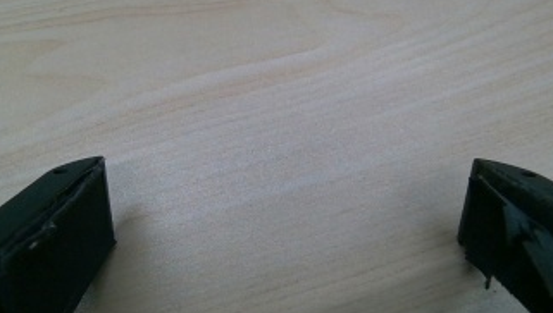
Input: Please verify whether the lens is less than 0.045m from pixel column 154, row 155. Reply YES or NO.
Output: NO
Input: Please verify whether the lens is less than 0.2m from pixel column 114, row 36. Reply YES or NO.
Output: YES
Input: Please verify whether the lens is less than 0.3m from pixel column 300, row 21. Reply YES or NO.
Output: YES
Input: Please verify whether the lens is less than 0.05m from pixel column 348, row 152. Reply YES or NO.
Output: NO
